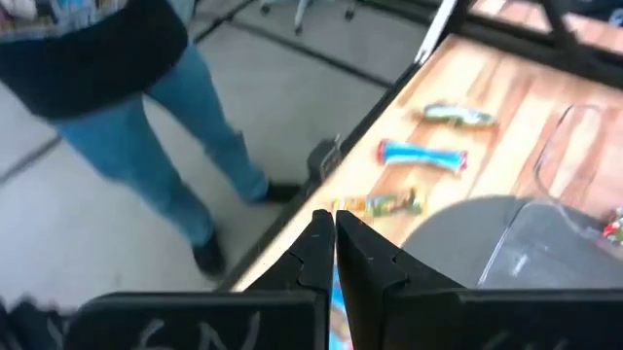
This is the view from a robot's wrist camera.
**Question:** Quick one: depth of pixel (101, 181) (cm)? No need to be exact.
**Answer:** 159 cm

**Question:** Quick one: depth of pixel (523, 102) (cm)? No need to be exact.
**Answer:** 54 cm

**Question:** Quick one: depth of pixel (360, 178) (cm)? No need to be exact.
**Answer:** 49 cm

